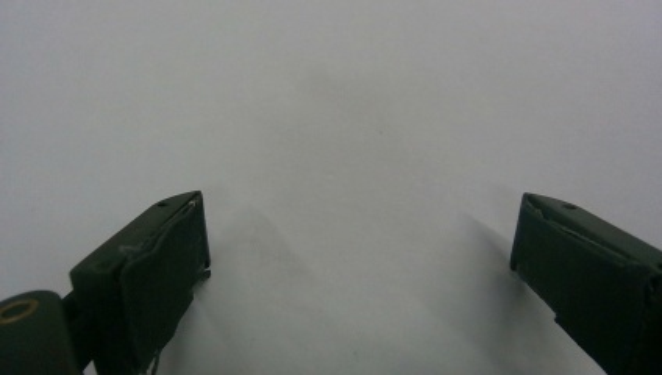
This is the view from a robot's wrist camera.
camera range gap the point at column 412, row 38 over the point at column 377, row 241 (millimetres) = 43
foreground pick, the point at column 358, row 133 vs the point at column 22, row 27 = point at column 358, row 133
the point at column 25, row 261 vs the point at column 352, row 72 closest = point at column 25, row 261
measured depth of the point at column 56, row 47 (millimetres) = 140
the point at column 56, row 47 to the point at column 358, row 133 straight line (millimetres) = 131
